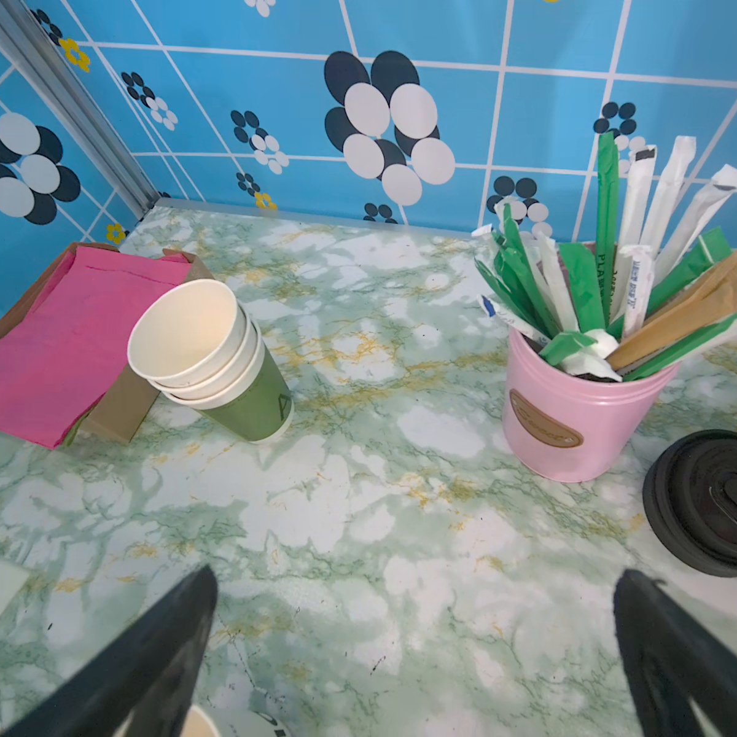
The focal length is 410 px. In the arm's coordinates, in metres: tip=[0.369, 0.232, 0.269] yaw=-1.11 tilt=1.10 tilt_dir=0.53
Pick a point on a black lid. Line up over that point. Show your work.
Black lid: pixel (724, 504)
Spot straight below the gripper: (448, 654)
Offset right in the picture ≈ 0.199 m
Offset up in the picture ≈ 0.080 m
Picture right, in the arm's axes = (cos(yaw), sin(yaw)) = (cos(-1.11), sin(-1.11)) = (0.445, -0.896)
Picture up, in the arm's axes = (-sin(yaw), cos(yaw)) = (0.896, 0.445)
Move = offset right × picture right + offset up × picture up = 0.199 × (0.445, -0.896) + 0.080 × (0.896, 0.445) = (0.160, -0.143) m
Target = tip + move = (0.369, 0.232) + (0.160, -0.143) = (0.529, 0.089) m
Length of the move = √(0.160² + (-0.143)²) = 0.215 m
Lined up before the move (within 0.02 m)? 0.215 ≥ 0.02, so no
